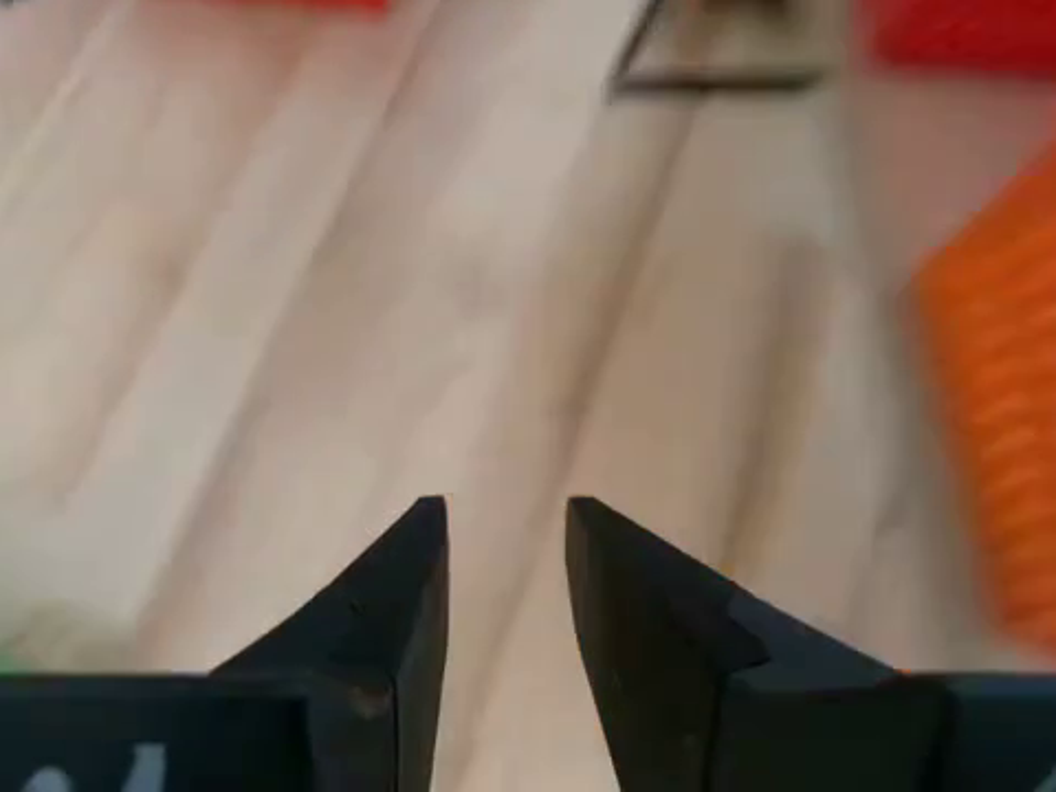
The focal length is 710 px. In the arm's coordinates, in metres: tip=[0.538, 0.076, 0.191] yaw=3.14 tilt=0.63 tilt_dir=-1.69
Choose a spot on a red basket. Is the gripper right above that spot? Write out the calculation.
Red basket: pixel (1032, 36)
Where the gripper would land: (437, 570)
Gap right in the image ≈ 0.302 m
Gap up in the image ≈ 0.267 m
Image right, in the arm's axes = (cos(yaw), sin(yaw)) = (cos(3.14), sin(3.14)) = (-1.000, 0.002)
Image up, in the arm's axes = (-sin(yaw), cos(yaw)) = (-0.002, -1.000)
Move = gap right * image right + gap up * image up = 0.302 * (-1.000, 0.002) + 0.267 * (-0.002, -1.000) = (-0.303, -0.266) m
Target = tip + move = (0.538, 0.076) + (-0.303, -0.266) = (0.235, -0.190) m
Distance to move = sqrt((-0.303)^2 + (-0.266)^2) = 0.403 m
Lined up (within 0.02 m)? 0.403 >= 0.02, so no
